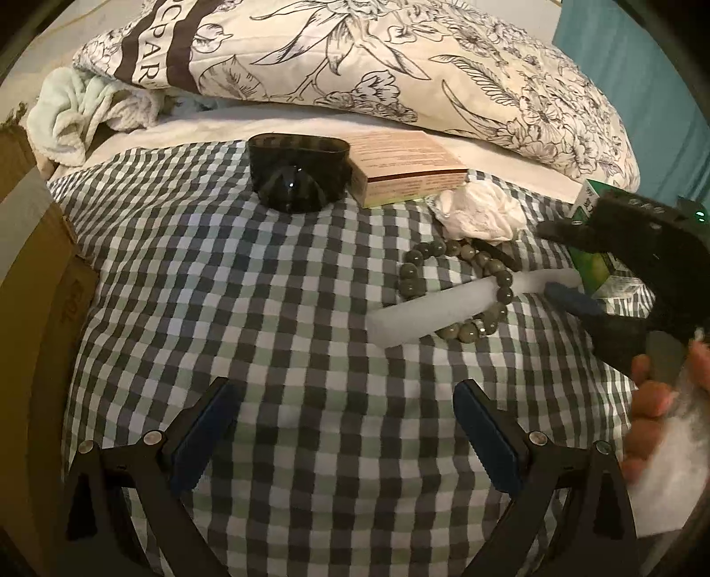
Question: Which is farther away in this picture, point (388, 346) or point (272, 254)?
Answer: point (272, 254)

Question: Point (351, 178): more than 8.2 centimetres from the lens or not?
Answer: yes

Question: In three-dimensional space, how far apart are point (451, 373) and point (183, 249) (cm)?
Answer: 18.2 centimetres

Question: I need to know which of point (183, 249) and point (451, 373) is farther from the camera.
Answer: point (183, 249)

